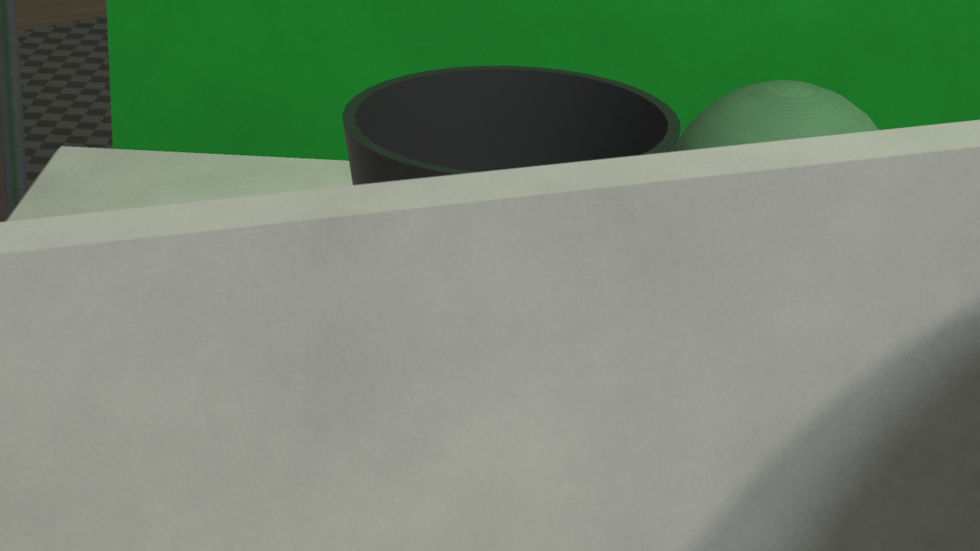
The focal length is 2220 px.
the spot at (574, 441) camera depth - 0.41 m.
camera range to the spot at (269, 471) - 0.39 m.
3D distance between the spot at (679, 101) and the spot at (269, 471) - 0.49 m.
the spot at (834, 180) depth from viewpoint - 0.40 m.
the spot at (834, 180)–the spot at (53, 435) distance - 0.15 m.
